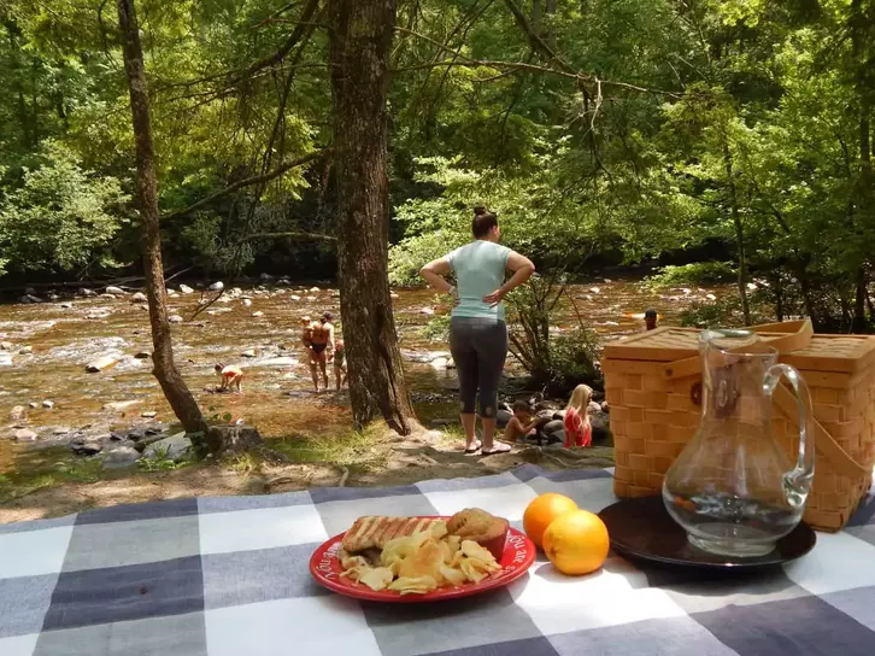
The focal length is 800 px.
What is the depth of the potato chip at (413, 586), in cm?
112.7
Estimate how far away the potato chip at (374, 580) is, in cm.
115.2
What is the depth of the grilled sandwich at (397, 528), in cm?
127.0
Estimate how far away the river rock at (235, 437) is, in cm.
546.1
